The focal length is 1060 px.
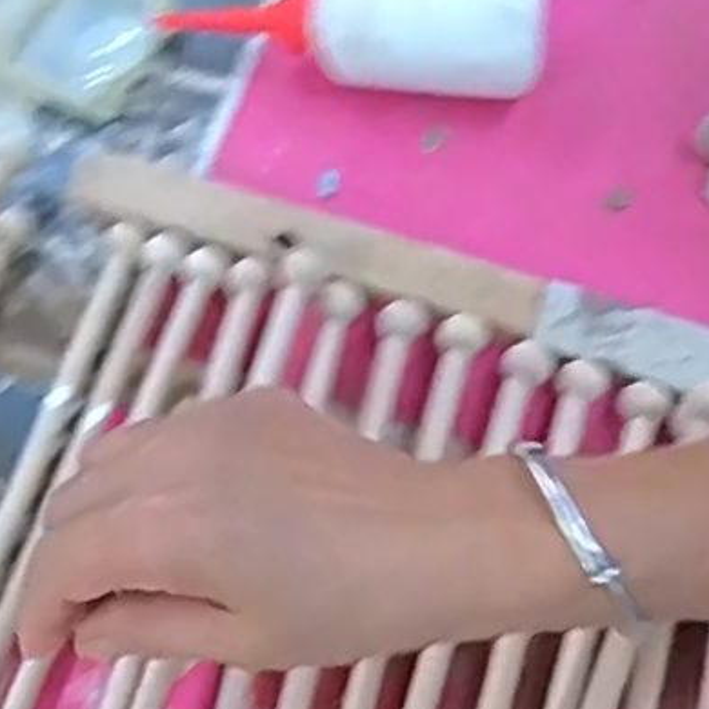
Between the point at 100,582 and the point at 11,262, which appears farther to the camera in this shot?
the point at 11,262

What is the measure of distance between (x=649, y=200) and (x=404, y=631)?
0.923ft

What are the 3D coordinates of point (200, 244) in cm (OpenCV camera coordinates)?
(-6.7, -4.8, 46.5)

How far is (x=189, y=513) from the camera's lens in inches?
10.95

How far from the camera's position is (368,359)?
451 millimetres

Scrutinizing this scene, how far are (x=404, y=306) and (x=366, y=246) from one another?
3.1 centimetres

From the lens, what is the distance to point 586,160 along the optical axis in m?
0.508

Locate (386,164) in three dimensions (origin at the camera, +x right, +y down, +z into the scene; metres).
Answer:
(0.015, -0.088, 0.498)

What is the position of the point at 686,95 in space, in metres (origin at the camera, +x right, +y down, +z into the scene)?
(0.158, -0.123, 0.515)

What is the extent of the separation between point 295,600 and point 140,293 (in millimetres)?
215

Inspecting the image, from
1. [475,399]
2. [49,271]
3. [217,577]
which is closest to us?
[217,577]

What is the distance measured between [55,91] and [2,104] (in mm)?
26

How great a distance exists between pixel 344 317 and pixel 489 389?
0.068 m

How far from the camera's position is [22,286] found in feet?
1.553

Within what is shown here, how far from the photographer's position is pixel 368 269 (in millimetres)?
453

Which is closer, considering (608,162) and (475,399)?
(475,399)

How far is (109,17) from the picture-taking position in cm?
53.0

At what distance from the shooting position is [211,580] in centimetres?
28.0

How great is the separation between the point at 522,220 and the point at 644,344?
0.092 metres

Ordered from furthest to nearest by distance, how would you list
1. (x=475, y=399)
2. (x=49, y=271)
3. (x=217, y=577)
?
1. (x=49, y=271)
2. (x=475, y=399)
3. (x=217, y=577)

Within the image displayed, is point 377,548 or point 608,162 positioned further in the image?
point 608,162

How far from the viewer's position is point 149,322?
0.454m

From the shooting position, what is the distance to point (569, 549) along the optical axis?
28.3cm
